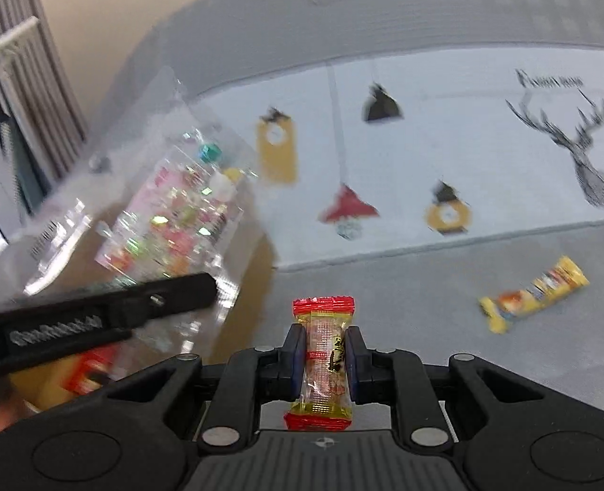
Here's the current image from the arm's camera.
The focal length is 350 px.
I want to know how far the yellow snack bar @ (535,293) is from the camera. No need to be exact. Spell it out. two hundred ninety-two millimetres
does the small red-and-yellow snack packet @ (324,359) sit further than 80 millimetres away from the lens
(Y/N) Y
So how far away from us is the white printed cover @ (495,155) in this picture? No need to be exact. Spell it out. four hundred thirty-five millimetres
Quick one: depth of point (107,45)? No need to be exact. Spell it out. eight hundred twenty-three millimetres
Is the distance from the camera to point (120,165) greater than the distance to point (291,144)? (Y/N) Y
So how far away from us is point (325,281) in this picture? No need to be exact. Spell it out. four hundred thirty-eight millimetres
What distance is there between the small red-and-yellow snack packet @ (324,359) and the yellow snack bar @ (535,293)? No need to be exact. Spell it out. two hundred seventy-five millimetres
